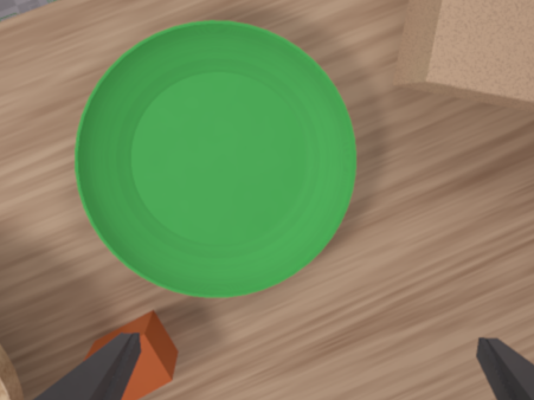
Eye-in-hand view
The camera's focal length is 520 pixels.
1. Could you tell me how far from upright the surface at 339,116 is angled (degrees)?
47 deg.
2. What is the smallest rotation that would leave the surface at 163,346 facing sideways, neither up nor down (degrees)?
0 deg.
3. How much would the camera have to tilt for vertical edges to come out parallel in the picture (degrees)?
79 deg.
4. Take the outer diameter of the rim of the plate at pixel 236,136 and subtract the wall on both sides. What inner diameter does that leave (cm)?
20 centimetres.
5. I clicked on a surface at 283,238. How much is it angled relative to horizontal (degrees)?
29 deg.
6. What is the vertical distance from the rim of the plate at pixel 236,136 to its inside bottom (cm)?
2 centimetres.
